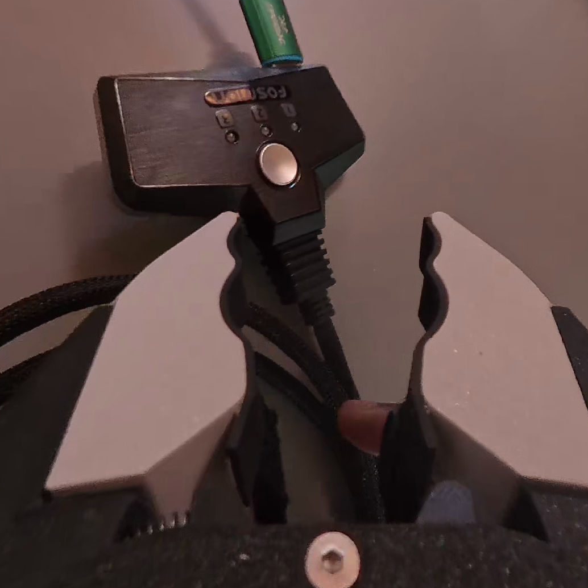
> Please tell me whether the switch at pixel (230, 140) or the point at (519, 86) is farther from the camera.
The point at (519, 86).
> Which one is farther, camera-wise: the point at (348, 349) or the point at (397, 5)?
The point at (397, 5).
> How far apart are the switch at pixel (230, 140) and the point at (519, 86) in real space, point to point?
~7.8 in.
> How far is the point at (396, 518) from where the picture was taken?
~6.8 in.
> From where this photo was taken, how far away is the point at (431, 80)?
~8.7 in.
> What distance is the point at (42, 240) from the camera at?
~6.0 in.
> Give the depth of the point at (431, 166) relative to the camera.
~8.3 in.
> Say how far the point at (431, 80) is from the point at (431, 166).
~2.0 in.
